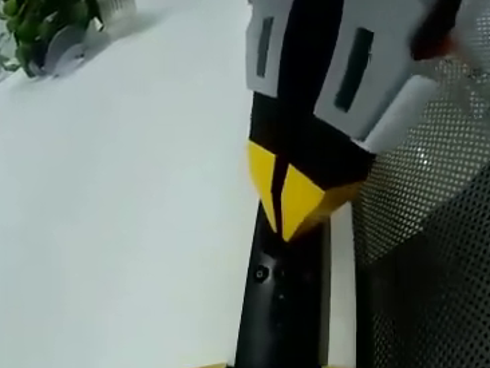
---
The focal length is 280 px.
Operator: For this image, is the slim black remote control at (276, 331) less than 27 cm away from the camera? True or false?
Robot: true
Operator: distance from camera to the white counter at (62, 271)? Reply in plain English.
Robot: The depth is 16.3 cm.
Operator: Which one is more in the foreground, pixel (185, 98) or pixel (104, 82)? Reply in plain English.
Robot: It's pixel (185, 98).
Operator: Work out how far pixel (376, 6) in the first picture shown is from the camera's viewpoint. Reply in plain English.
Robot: 6.2 cm.
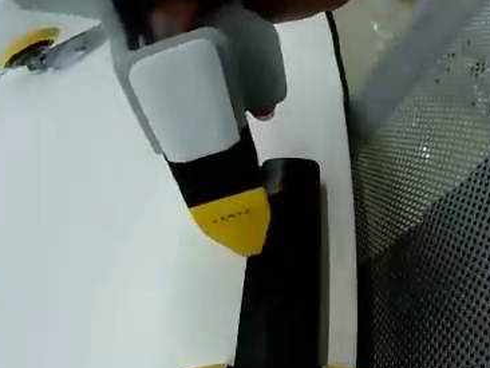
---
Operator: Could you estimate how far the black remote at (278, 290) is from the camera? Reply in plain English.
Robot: Roughly 11.8 cm.
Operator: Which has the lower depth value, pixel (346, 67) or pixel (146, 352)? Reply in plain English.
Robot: Pixel (146, 352) is closer to the camera.
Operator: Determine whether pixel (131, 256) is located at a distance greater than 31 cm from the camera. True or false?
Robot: false
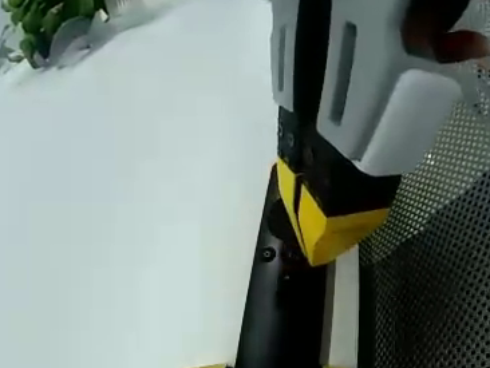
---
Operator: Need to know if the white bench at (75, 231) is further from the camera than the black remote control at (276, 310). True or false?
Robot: true
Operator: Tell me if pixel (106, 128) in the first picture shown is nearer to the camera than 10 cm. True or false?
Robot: false
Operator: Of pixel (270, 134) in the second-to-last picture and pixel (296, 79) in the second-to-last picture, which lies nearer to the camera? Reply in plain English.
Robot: That's pixel (270, 134) in the second-to-last picture.
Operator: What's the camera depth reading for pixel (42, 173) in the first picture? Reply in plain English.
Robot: Somewhere near 24.1 cm.
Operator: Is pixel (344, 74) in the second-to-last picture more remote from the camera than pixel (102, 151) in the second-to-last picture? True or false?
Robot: true
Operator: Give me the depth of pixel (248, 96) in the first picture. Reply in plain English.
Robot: About 27.1 cm from the camera.
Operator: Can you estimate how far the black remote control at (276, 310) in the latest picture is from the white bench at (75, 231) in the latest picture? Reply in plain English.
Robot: Straight line: 15.7 cm.
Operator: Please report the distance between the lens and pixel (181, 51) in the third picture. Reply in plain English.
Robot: Pixel (181, 51) in the third picture sits about 36.4 cm away.
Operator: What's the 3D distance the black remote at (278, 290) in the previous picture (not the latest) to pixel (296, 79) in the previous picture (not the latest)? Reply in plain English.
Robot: It's about 21.8 cm.
